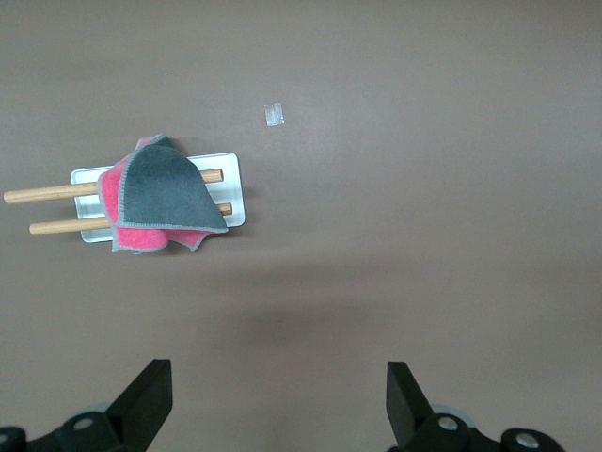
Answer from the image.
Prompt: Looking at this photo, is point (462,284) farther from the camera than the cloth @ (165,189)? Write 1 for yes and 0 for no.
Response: 1

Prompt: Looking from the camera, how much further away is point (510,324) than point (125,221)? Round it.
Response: ~18 cm

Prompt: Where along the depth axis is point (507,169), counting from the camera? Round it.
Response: ~53 cm

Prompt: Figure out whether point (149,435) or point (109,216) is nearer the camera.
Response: Point (149,435)

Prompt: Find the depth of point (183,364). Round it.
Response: ~56 cm

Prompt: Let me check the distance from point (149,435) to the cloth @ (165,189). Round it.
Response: ~30 cm

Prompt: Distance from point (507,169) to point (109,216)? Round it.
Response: ~54 cm

